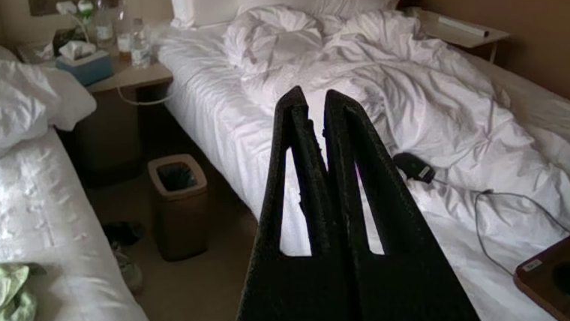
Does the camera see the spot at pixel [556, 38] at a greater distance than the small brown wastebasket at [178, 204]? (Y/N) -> Y
